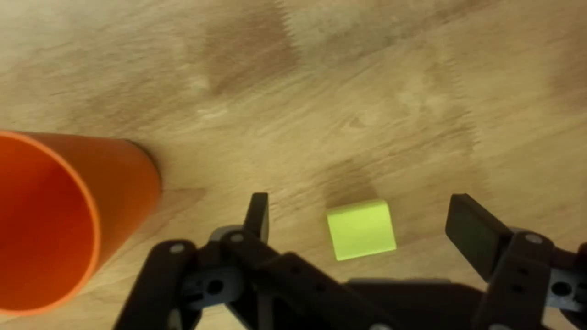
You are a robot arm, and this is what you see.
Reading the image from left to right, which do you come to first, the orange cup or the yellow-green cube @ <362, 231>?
the orange cup
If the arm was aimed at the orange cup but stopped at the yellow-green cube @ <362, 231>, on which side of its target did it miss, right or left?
right
